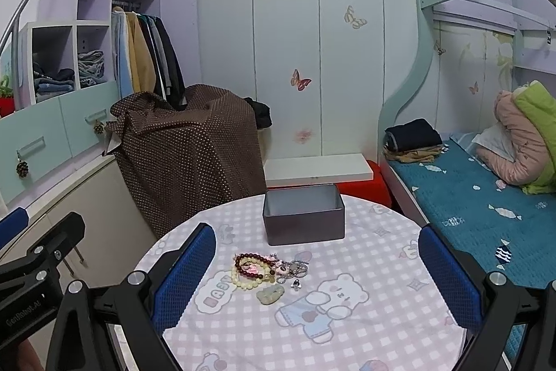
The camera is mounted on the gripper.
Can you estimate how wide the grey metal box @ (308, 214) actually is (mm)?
140 millimeters

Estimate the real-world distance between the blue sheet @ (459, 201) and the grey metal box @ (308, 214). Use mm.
867 millimeters

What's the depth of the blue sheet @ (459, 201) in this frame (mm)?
989 millimeters

